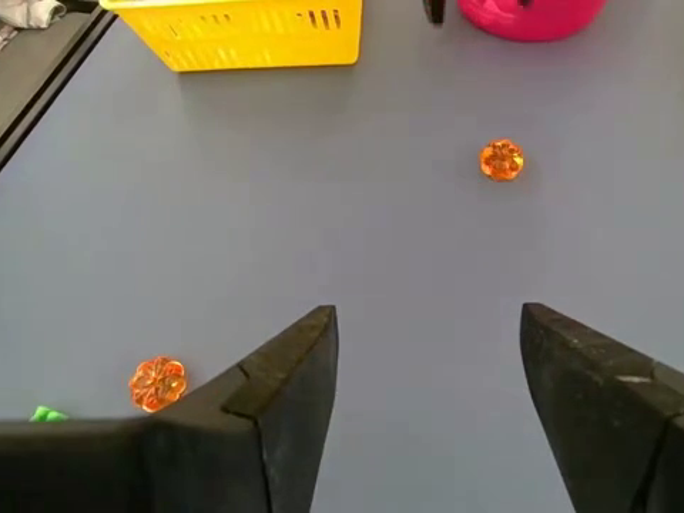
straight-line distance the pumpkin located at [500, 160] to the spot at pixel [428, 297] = 87 mm
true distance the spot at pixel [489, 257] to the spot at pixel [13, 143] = 298 mm
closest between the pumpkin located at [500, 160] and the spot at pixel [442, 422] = the spot at pixel [442, 422]
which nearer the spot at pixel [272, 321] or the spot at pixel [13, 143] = the spot at pixel [272, 321]
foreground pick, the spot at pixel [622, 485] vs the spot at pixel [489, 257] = the spot at pixel [622, 485]
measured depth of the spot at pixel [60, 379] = 229 mm
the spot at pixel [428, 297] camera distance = 219 mm
